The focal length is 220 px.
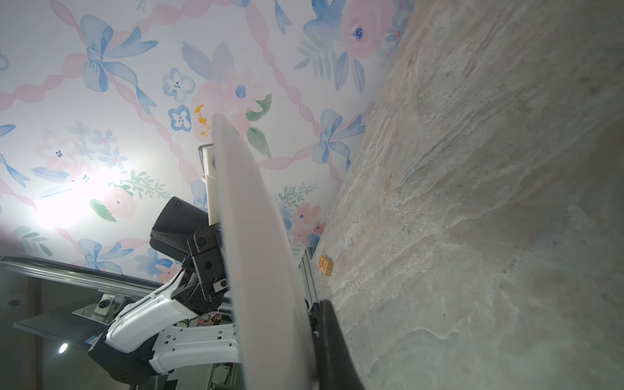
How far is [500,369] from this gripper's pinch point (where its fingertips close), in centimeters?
21.1

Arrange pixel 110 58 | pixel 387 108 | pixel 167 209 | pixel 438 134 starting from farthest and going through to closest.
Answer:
pixel 110 58
pixel 387 108
pixel 438 134
pixel 167 209

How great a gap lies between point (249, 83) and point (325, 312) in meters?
0.58

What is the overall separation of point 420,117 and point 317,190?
359mm

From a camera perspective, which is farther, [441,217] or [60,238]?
[60,238]

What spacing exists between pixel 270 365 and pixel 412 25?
620mm

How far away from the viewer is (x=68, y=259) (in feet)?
2.17

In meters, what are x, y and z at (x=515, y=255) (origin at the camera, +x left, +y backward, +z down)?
(-0.195, -0.193, 0.050)

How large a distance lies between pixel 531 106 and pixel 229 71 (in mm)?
560

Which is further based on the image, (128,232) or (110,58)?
(128,232)

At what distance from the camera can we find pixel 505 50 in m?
0.25

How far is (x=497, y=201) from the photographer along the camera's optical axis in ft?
0.72

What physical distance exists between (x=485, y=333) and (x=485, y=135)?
7.64 inches

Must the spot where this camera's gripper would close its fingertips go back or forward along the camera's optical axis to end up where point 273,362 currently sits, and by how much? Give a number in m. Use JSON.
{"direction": "back", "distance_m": 0.031}

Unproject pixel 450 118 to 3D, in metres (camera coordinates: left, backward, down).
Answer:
(-0.217, -0.304, -0.100)

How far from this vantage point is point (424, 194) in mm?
312

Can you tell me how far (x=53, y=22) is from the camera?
479mm

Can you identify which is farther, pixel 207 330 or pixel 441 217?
pixel 207 330

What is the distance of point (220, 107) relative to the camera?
0.57 metres

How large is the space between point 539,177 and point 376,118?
1.186ft

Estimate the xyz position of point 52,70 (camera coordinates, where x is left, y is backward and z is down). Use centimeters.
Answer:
(56.0, -50.4, -27.1)

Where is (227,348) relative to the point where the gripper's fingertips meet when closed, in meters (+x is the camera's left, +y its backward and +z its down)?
(0.122, -0.300, 0.210)

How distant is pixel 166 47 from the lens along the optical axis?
517mm

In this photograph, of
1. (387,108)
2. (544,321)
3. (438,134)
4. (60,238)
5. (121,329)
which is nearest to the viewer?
(544,321)

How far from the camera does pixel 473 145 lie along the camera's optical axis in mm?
259

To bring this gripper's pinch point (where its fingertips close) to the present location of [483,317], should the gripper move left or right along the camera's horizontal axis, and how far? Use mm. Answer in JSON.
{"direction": "right", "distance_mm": 177}

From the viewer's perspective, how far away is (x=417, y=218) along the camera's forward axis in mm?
311
